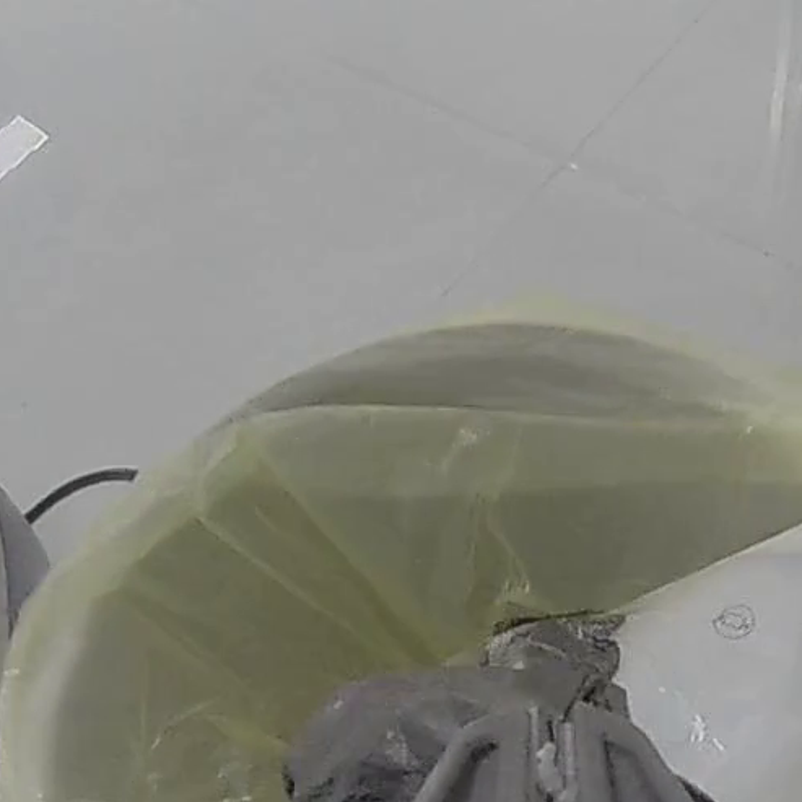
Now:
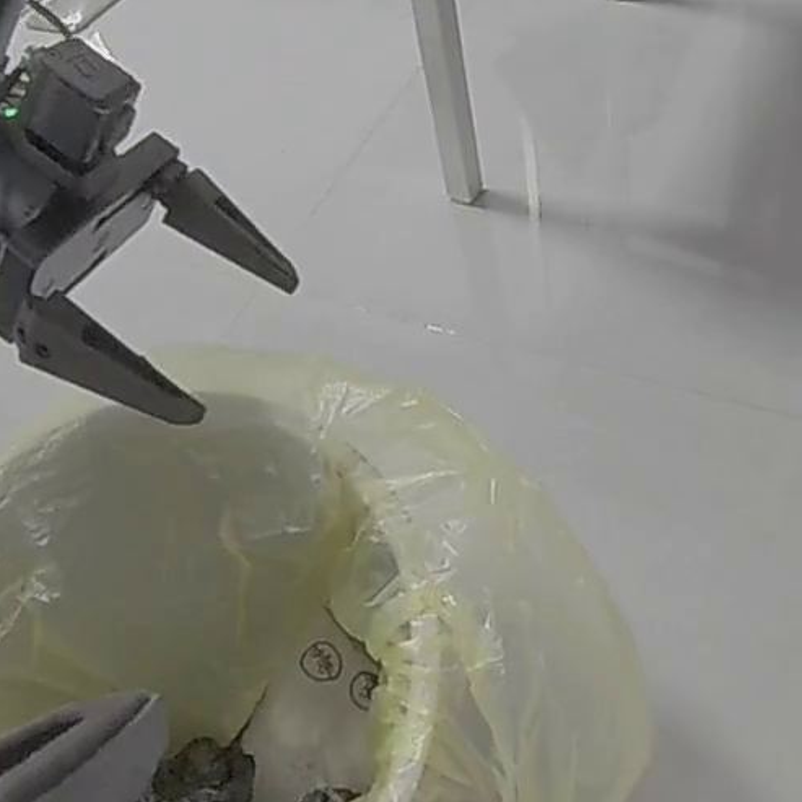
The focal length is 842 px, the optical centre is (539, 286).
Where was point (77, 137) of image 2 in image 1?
moved
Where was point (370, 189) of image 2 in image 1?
[703, 74]
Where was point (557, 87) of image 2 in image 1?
out of view
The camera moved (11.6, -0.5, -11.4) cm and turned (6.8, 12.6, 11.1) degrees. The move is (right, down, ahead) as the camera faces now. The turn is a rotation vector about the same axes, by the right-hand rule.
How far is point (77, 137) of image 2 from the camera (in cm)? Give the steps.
Same point in image 1: it moved, so can't triangulate
Estimated depth: about 26.3 cm
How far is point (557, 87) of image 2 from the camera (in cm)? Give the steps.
Same point in image 1: out of view, so can't triangulate
Estimated depth: about 85.2 cm
